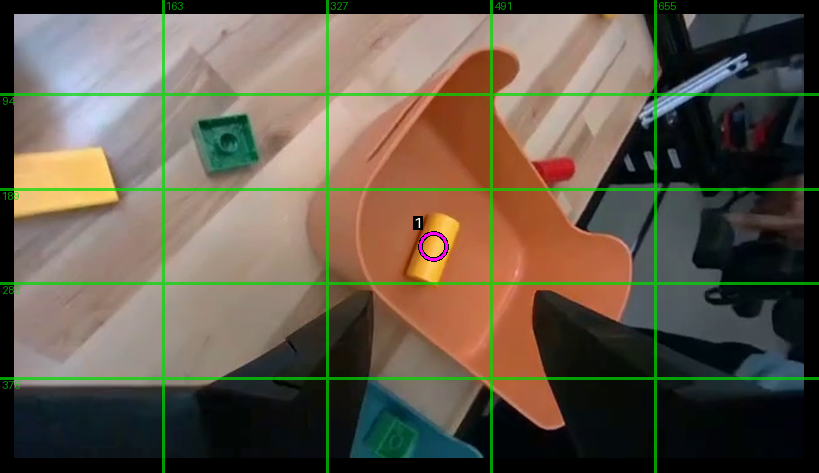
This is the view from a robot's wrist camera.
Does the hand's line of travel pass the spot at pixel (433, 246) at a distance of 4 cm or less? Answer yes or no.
no
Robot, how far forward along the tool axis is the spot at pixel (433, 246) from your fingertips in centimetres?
approx. 23.0 cm
